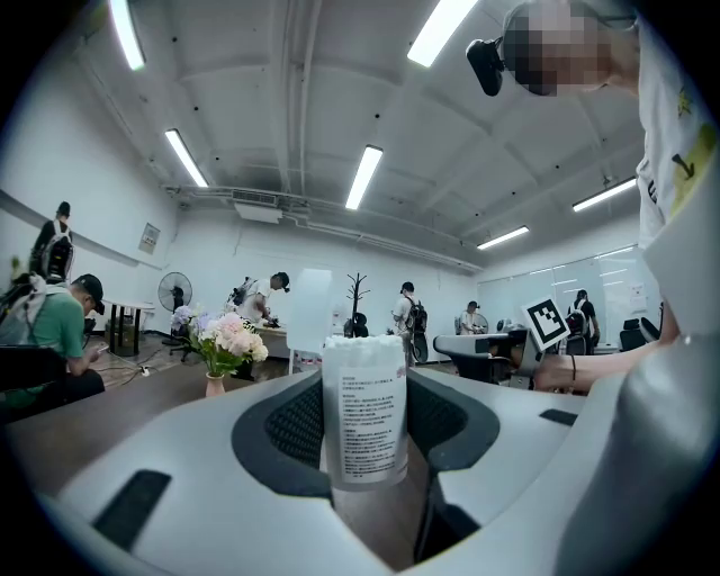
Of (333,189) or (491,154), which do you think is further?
(333,189)

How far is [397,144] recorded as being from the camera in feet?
6.758

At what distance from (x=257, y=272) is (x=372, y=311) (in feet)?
7.937

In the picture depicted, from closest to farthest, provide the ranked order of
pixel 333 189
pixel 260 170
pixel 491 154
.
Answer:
pixel 491 154, pixel 260 170, pixel 333 189

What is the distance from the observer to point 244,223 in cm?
302.9

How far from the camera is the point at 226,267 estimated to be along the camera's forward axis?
2.794 meters

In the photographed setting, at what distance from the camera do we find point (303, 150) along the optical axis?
200.4cm

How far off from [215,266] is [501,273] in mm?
6531

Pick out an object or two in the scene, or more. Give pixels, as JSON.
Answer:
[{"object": "container", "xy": [363, 416]}]

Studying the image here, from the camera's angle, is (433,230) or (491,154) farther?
(433,230)

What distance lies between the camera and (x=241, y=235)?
2972 mm

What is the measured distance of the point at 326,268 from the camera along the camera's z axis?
3.375 metres

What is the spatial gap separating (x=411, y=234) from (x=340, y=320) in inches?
103.33

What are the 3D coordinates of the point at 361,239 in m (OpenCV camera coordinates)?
(0.010, -0.940, 3.322)

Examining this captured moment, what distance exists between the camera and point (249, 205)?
253.4 centimetres

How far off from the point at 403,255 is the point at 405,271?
388 millimetres

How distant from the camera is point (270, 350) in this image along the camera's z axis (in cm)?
281.0

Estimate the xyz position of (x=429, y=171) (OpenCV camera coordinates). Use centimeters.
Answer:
(117.2, -198.0, 250.3)
